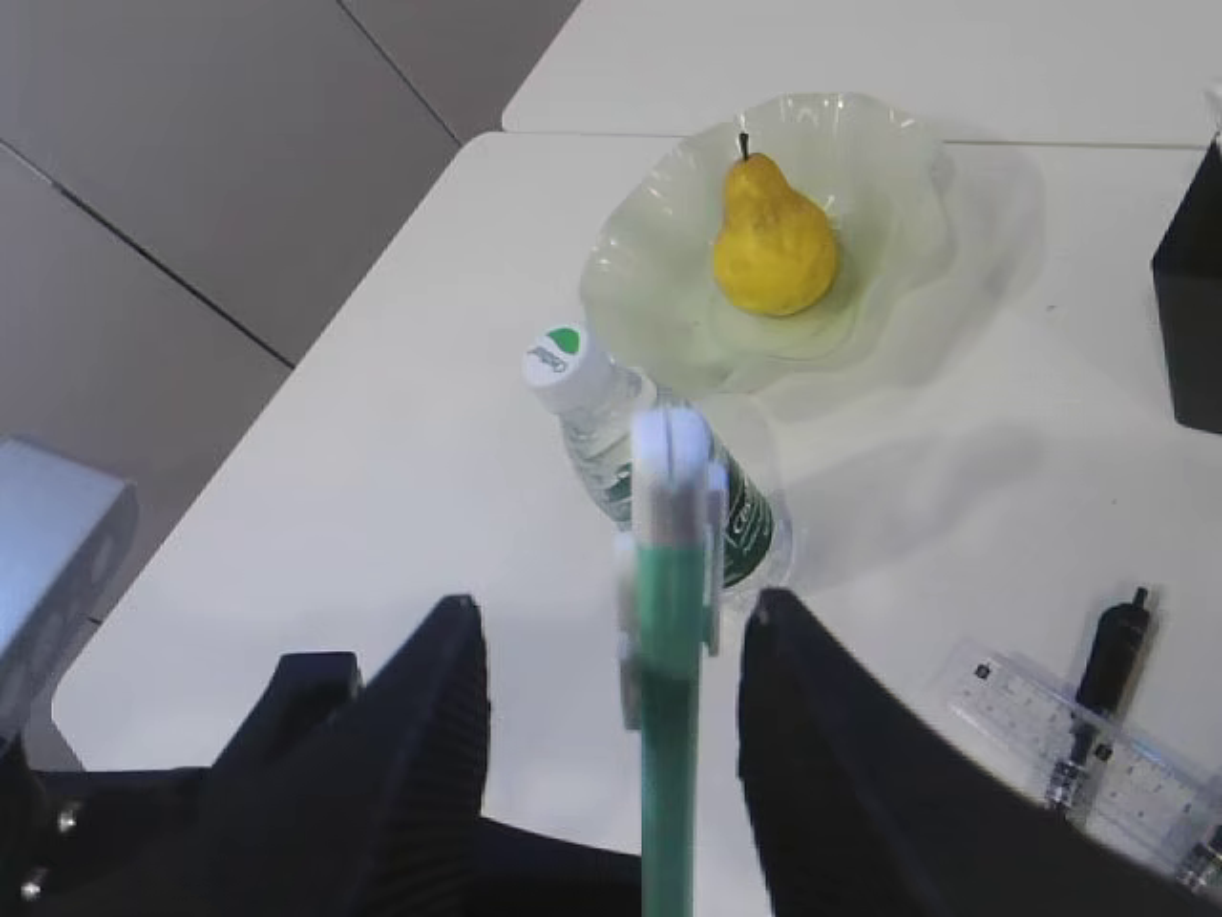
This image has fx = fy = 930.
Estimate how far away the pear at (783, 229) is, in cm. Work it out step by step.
Actual size ≈ 6.1 cm
Opposite edges: (724, 220), (833, 237)
Apparent size = √((833 − 724)² + (237 − 220)²) = 110 px
Depth = focal length × actual size / apparent size = 930 × 6.1 / 110 = 51.6 cm
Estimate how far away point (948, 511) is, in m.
0.436
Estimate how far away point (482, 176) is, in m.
0.849
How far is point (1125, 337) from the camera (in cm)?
43.8
